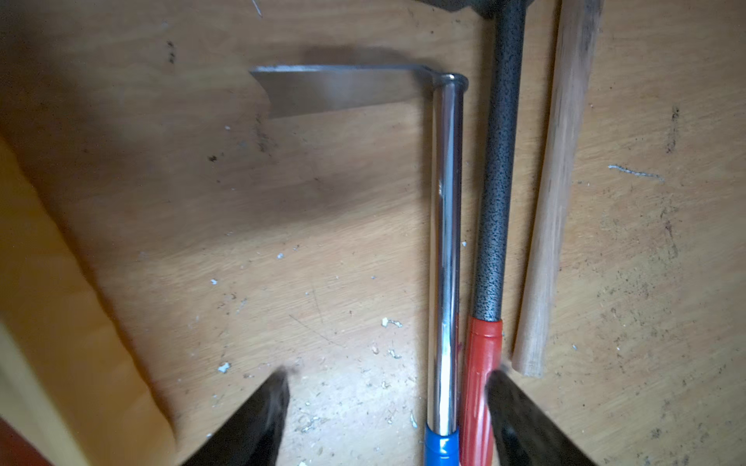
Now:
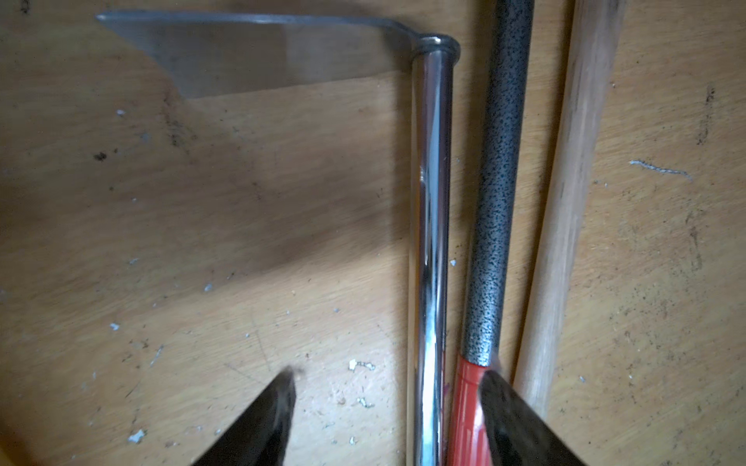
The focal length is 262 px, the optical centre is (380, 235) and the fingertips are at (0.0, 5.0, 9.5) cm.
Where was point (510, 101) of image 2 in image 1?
[506, 118]
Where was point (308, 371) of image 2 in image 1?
[351, 324]
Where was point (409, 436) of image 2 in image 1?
[430, 386]
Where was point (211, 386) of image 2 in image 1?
[279, 332]
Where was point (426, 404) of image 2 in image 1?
[443, 363]
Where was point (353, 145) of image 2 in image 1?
[388, 152]
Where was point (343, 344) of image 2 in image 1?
[378, 304]
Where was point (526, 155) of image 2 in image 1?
[521, 160]
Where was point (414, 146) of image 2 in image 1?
[434, 154]
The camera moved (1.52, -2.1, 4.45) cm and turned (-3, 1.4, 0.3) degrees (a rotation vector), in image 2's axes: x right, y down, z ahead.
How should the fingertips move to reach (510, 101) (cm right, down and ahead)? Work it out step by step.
Same point in image 1: (506, 118)
Lens distortion: small
Corrected for the turn = (506, 118) rotated by (3, -1.4, -0.3) degrees = (501, 102)
Shift in x = 501 − 510 = -9 px, too small to triangulate
Estimated depth ≈ 13.3 cm
Right of the camera ≈ 6.6 cm
Down from the camera ≈ -6.4 cm
From the fingertips = (right, down, depth) − fingertips = (6.6, -6.4, 13.3) − (0.0, 5.0, 9.5) = (6.6, -11.4, 3.8) cm
If I closed now, would that point be between the fingertips? no
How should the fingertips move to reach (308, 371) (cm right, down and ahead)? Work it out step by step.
Same point in image 1: (351, 324)
Lens distortion: small
Corrected for the turn = (351, 324) rotated by (3, -1.4, -0.3) degrees = (345, 309)
Shift in y = 309 − 371 = -62 px
Pixels from centre = 309 − 235 = 74 px
Depth = (focal length × move down − pixels from centre × move ahead) ÷ shift = (262 × (-2.1) − 74 × 4.45) ÷ (-62) = (-550.2 − 329.3) ÷ (-62) = -879.5 ÷ (-62) = 14.2 cm
Right of the camera ≈ -3.9 cm
Down from the camera ≈ 6.9 cm
From the fingertips = (right, down, depth) − fingertips = (-3.9, 6.9, 14.2) − (0.0, 5.0, 9.5) = (-3.9, 1.9, 4.7) cm
If I closed now, would that point be between the fingertips? no
